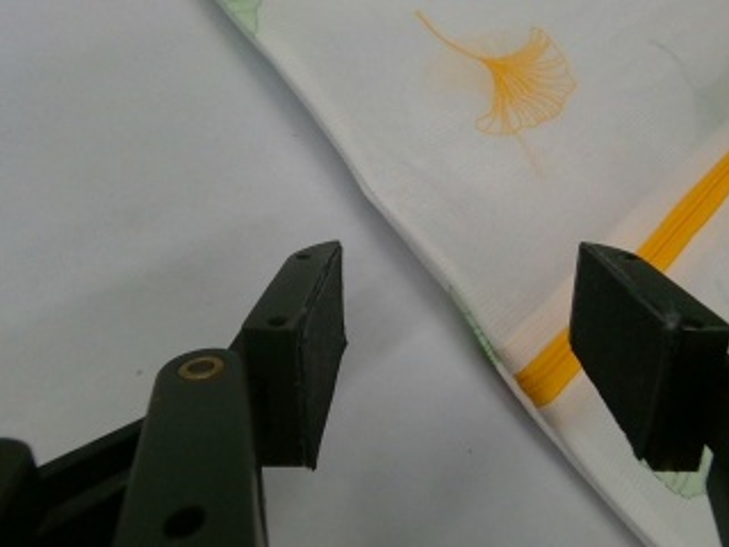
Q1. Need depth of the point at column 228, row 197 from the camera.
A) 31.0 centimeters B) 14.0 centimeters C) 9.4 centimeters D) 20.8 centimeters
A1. B)

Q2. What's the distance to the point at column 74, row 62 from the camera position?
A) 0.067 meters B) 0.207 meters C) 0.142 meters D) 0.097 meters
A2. C)

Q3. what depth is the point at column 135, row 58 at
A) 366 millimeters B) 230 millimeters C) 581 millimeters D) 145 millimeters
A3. D)

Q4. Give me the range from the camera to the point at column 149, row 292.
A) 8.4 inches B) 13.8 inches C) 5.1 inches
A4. C)

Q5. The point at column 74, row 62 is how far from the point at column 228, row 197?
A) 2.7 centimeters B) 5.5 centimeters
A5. B)

